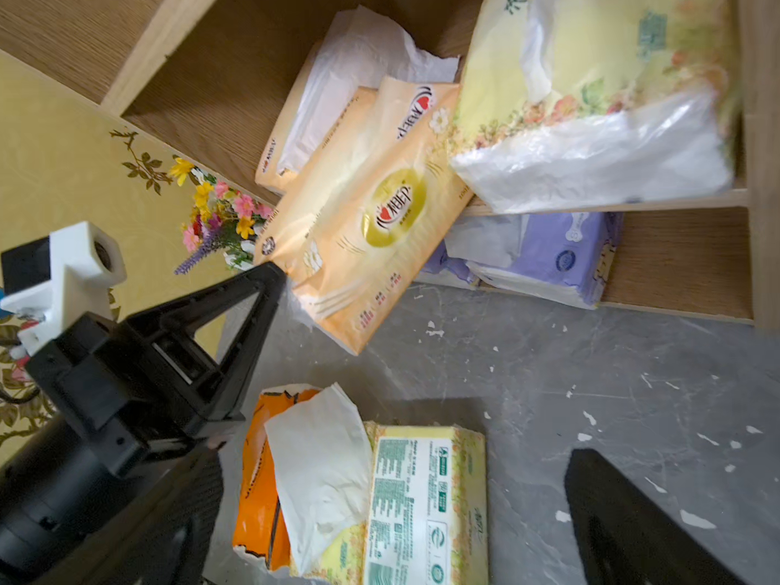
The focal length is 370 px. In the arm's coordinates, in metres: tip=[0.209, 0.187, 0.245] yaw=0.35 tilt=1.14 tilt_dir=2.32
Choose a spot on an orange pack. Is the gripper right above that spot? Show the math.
Orange pack: pixel (259, 539)
Where the gripper would land: (620, 485)
Offset right in the image ≈ -0.300 m
Offset up in the image ≈ -0.044 m
Image right, in the arm's axes = (cos(yaw), sin(yaw)) = (cos(0.35), sin(0.35)) = (0.939, 0.343)
Image up, in the arm's axes = (-sin(yaw), cos(yaw)) = (-0.343, 0.939)
Move = offset right × image right + offset up × image up = -0.300 × (0.939, 0.343) + (-0.044) × (-0.343, 0.939) = (-0.267, -0.144) m
New position = tip + move = (0.209, 0.187) + (-0.267, -0.144) = (-0.058, 0.043) m
Length of the move = √((-0.267)² + (-0.144)²) = 0.303 m
Lined up (within 0.02 m)? 0.303 ≥ 0.02, so no
